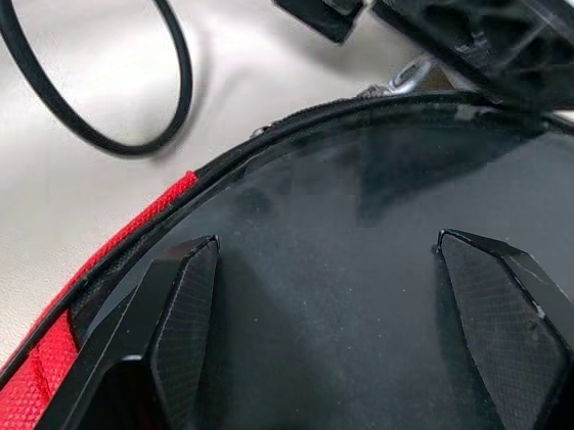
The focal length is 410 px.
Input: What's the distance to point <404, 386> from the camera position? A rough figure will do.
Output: 9 cm.
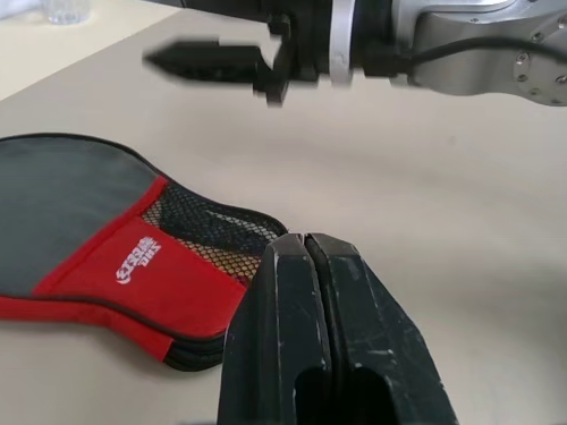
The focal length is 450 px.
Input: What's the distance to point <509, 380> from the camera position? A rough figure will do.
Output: 26 cm.
